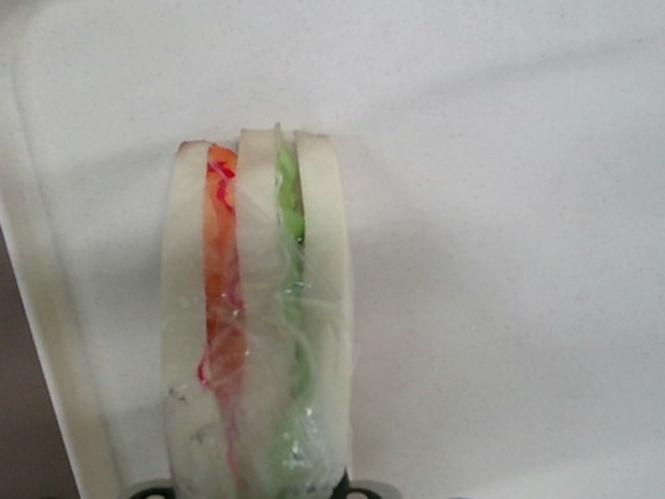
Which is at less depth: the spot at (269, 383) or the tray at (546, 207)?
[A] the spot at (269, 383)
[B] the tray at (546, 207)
A
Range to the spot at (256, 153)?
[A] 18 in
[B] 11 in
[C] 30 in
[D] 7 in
D
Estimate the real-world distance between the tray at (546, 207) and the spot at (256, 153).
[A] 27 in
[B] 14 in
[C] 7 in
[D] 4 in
D
